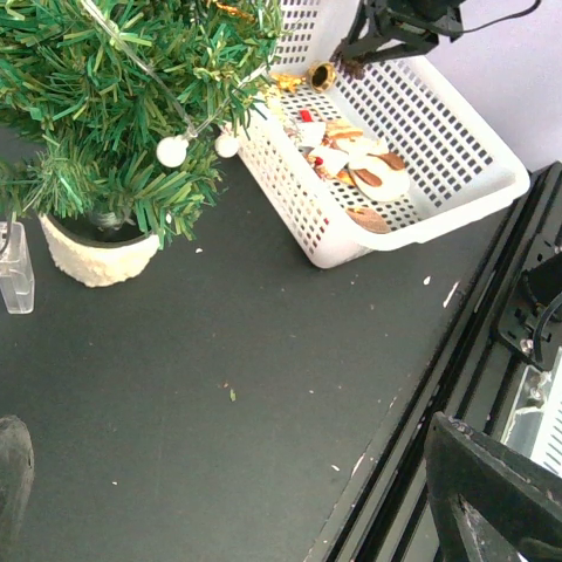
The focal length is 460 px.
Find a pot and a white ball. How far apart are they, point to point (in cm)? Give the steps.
Pot: at (98, 264), depth ≈ 34.4 cm
White ball: at (171, 149), depth ≈ 23.5 cm
Offset across the image ≈ 8.7 cm
Depth offset = 34.4 - 23.5 = 10.9 cm
Total distance = √(offset across the image² + depth offset²) = √(8.7² + 10.9²) = 13.9 cm
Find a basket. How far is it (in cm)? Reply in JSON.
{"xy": [467, 176], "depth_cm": 50.4}
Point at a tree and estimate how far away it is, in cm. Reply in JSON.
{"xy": [46, 75], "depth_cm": 20.9}
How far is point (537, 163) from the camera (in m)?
0.734
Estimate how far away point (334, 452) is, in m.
0.368
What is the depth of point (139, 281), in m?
0.396
